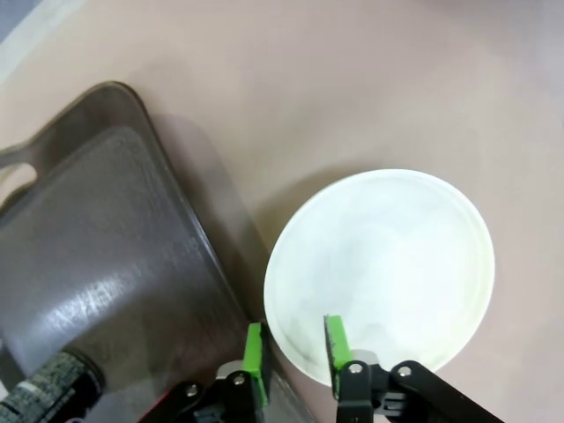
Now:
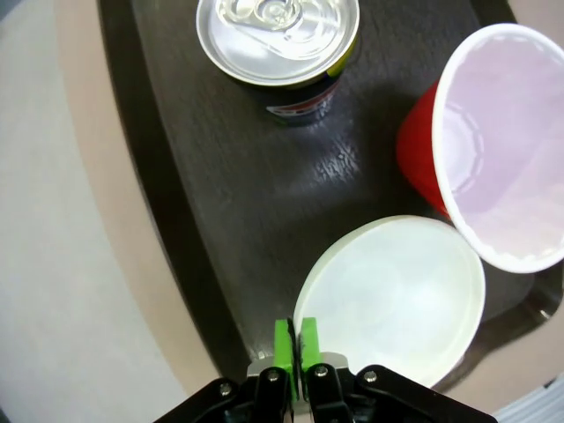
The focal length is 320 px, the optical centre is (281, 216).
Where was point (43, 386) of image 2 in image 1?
out of view
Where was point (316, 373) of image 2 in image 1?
on the gripper
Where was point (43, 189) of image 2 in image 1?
out of view
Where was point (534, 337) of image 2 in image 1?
out of view
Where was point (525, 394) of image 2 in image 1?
out of view
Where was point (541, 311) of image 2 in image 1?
out of view
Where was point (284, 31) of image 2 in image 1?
out of view
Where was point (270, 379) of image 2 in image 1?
on the gripper
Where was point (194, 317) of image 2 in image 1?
out of view
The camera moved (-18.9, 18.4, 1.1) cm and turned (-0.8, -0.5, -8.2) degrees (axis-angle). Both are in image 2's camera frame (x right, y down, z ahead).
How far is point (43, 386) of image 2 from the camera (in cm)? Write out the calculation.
Same point in image 1: out of view, so can't triangulate
Depth ~ 27.8 cm
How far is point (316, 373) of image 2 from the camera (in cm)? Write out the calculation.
Same point in image 1: it moves with the camera, so can't triangulate
Depth ~ 10.2 cm
